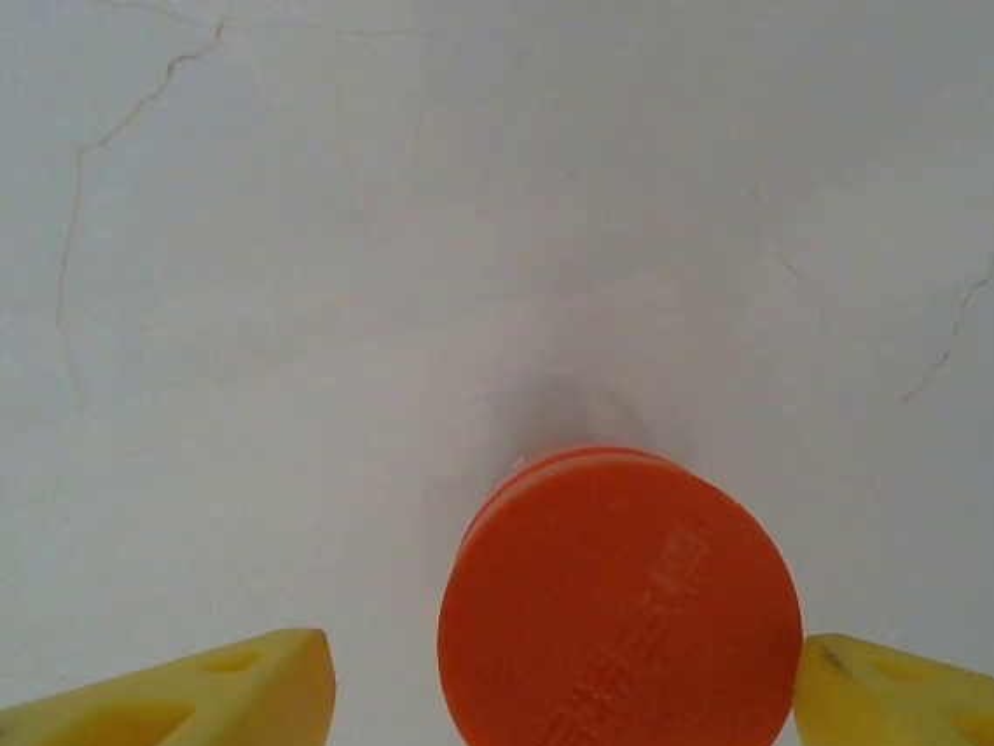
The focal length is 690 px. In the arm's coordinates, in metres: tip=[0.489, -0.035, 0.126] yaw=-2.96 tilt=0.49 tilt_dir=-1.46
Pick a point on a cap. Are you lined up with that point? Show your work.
Cap: at (615, 682)
Where the gripper would land: (565, 662)
Offset right in the image ≈ 0.007 m
Offset up in the image ≈ -0.003 m
Image right, in the arm's axes = (cos(yaw), sin(yaw)) = (cos(-2.96), sin(-2.96)) = (-0.984, -0.181)
Image up, in the arm's axes = (-sin(yaw), cos(yaw)) = (0.181, -0.984)
Move = offset right * image right + offset up * image up = 0.007 * (-0.984, -0.181) + (-0.003) * (0.181, -0.984) = (-0.007, 0.002) m
New position = tip + move = (0.489, -0.035) + (-0.007, 0.002) = (0.482, -0.033) m
Length of the move = sqrt((-0.007)^2 + 0.002^2) = 0.007 m
Lined up (within 0.02 m)? 0.007 < 0.02, so yes
